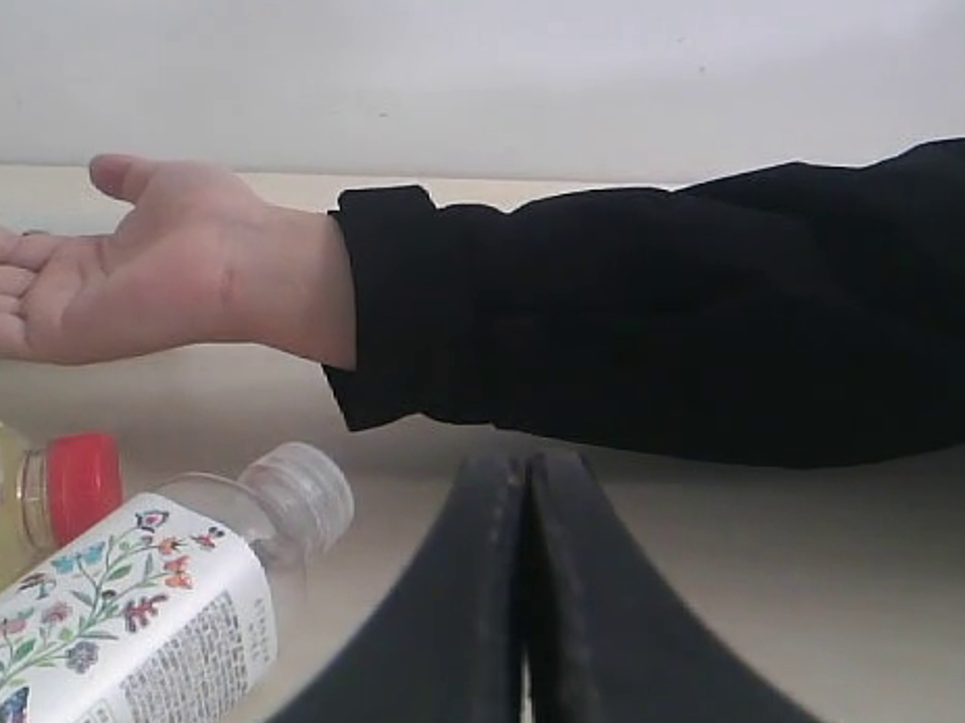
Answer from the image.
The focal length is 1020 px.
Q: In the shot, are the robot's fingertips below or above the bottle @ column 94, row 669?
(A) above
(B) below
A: (A)
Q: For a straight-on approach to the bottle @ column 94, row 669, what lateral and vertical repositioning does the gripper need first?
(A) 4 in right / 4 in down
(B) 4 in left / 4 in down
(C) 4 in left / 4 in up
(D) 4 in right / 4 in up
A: (B)
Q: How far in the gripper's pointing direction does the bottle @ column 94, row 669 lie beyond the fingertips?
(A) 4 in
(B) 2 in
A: (A)
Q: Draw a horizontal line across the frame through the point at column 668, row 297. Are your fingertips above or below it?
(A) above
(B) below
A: (B)
